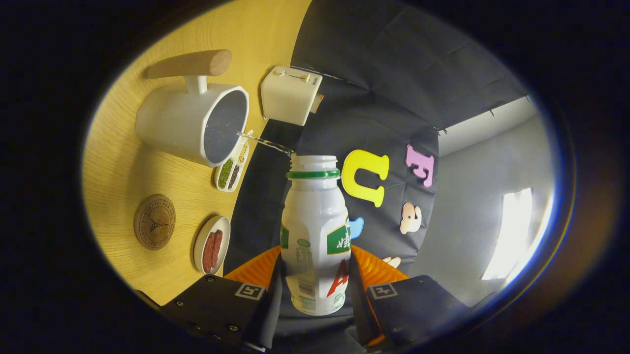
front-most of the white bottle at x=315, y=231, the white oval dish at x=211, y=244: white bottle
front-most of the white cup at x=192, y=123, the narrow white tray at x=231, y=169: white cup
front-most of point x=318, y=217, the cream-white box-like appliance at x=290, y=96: point x=318, y=217
